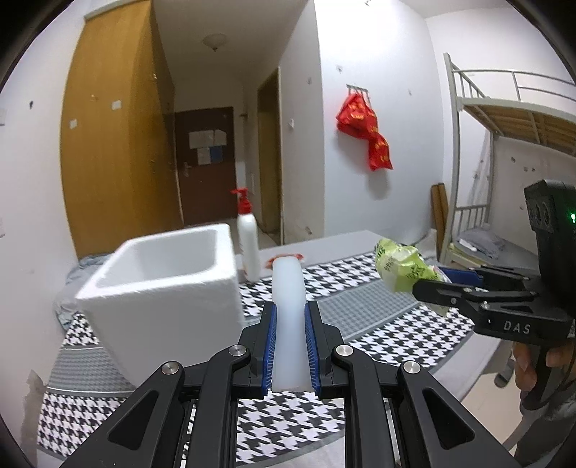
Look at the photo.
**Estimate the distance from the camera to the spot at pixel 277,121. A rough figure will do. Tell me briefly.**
2.1 m.

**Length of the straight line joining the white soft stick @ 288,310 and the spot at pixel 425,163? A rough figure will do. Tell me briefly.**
Looks like 2.3 m.

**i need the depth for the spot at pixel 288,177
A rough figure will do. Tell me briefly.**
Maybe 2.0 m.

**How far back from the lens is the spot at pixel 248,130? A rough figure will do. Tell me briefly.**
Depth: 3.0 m.

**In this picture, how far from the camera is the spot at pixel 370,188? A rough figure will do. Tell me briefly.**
It's about 1.6 m away.

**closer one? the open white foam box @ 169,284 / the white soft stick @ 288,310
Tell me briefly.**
The white soft stick, I think.

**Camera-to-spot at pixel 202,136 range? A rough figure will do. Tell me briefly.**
3.2 m, roughly.

